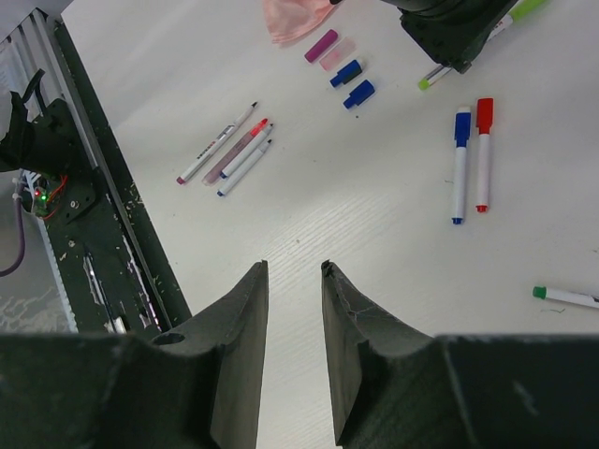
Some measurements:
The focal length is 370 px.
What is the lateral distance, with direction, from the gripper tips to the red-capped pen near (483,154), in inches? Right: 6.6 inches.
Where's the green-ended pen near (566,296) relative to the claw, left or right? Right.
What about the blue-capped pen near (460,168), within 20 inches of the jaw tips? Yes.
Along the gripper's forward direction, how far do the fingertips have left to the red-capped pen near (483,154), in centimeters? 17.5 centimeters.
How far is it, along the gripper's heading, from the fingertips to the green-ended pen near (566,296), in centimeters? 5.4 centimeters.
